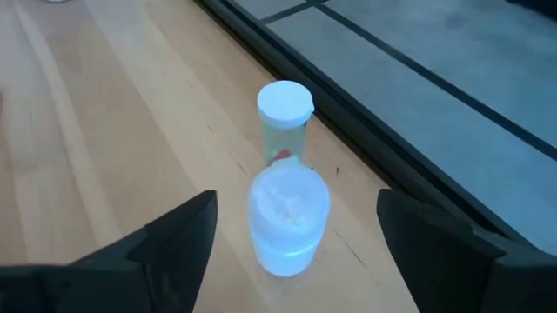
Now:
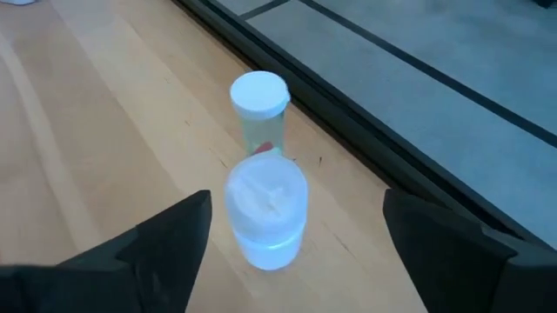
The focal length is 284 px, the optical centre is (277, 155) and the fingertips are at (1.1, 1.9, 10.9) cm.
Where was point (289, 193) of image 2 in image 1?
[310, 203]
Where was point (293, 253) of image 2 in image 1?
[307, 261]
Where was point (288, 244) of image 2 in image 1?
[304, 253]
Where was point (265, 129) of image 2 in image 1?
[287, 138]
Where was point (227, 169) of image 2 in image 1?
[247, 175]
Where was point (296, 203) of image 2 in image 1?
[316, 214]
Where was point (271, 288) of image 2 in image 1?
[283, 294]
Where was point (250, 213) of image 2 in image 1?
[271, 221]
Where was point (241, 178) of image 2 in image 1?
[264, 186]
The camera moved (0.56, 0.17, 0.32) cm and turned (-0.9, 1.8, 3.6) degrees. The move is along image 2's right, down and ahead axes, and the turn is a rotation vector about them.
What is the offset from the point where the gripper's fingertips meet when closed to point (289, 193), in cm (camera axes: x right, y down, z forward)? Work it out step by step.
Match in image 1: (310, 203)
Lens distortion: small
Without the rotation = (310, 203) rotated by (0.9, -1.8, -3.6) degrees = (304, 196)
Parallax in x = 304 - 289 = 15 px
Pixels from centre = 304 - 277 = 27 px
Depth = (focal length * move right - pixels from centre * move ahead) / parallax = (284 * 0.56 - 27 * 0.32) / 15 = (159.04 - 8.64) / 15 = 150.4 / 15 = 10.0 cm
Right of the camera = (x - centre x) * depth / focal length = (289 - 277) * 10.0 / 284 = 0.4 cm
Down from the camera = (y - centre y) * depth / focal length = (193 - 155) * 10.0 / 284 = 1.3 cm
From the fingertips = (right, down, depth) - fingertips = (0.4, 1.3, 10.0) - (1.1, 1.9, 10.9) = (-0.7, -0.6, -0.9) cm
Between the fingers? yes
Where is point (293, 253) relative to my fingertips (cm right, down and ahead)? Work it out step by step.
Match in image 1: (307, 261)
Lens distortion: small
Without the rotation = (307, 261) rotated by (0.9, -1.8, -3.6) degrees = (304, 254)
Parallax in x = 304 - 293 = 11 px
Pixels from centre = 304 - 277 = 27 px
Depth = (focal length * move right - pixels from centre * move ahead) / parallax = (284 * 0.56 - 27 * 0.32) / 11 = (159.04 - 8.64) / 11 = 150.4 / 11 = 13.7 cm
Right of the camera = (x - centre x) * depth / focal length = (293 - 277) * 13.7 / 284 = 0.8 cm
Down from the camera = (y - centre y) * depth / focal length = (253 - 155) * 13.7 / 284 = 4.7 cm
From the fingertips = (right, down, depth) - fingertips = (0.8, 4.7, 13.7) - (1.1, 1.9, 10.9) = (-0.3, 2.8, 2.8) cm
Between the fingers? no
